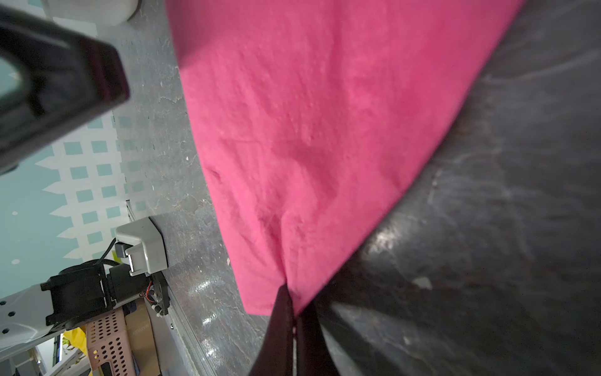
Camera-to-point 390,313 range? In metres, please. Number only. 0.068
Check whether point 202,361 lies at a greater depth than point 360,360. yep
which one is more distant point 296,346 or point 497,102 point 296,346
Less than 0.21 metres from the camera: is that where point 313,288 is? yep
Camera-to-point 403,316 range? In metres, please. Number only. 0.065
